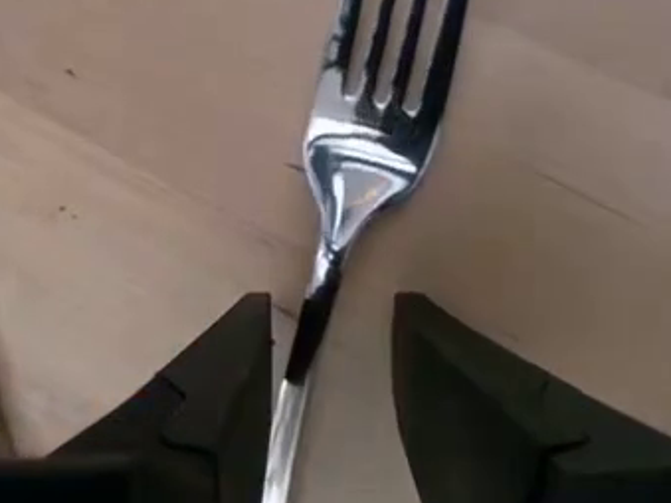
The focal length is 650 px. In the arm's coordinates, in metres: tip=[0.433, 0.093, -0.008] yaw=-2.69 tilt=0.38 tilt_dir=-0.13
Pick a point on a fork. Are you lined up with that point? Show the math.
Fork: at (365, 157)
Spot straight below the gripper: (341, 319)
Gap right in the image ≈ 0.005 m
Gap up in the image ≈ 0.029 m
Image right, in the arm's axes = (cos(yaw), sin(yaw)) = (cos(-2.69), sin(-2.69)) = (-0.900, -0.436)
Image up, in the arm's axes = (-sin(yaw), cos(yaw)) = (0.436, -0.900)
Move = gap right · image right + gap up · image up = 0.005 · (-0.900, -0.436) + 0.029 · (0.436, -0.900) = (0.008, -0.028) m
Goal = tip + move = (0.433, 0.093) + (0.008, -0.028) = (0.441, 0.065) m
Length of the move = √(0.008² + (-0.028)²) = 0.029 m
Lined up (within 0.02 m)? 0.029 ≥ 0.02, so no
